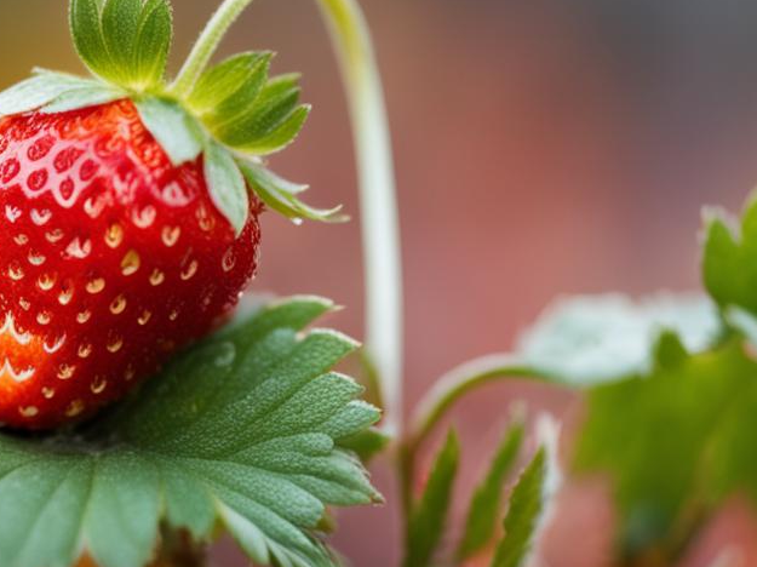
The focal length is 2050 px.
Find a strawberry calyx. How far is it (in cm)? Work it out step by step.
Location: (171, 112)
Opposite edges: (69, 28), (345, 217)
Size in pixels = √((345 - 69)² + (217 - 28)²) = 335 px
Physical size ≈ 2.7 cm
Depth = focal length × physical size / size in pixels = 2050 × 2.7 / 335 = 16.5 cm
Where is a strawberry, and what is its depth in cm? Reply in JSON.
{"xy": [108, 213], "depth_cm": 16.0}
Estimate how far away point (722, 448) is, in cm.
23.6
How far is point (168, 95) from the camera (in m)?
0.165
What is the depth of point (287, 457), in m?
0.159
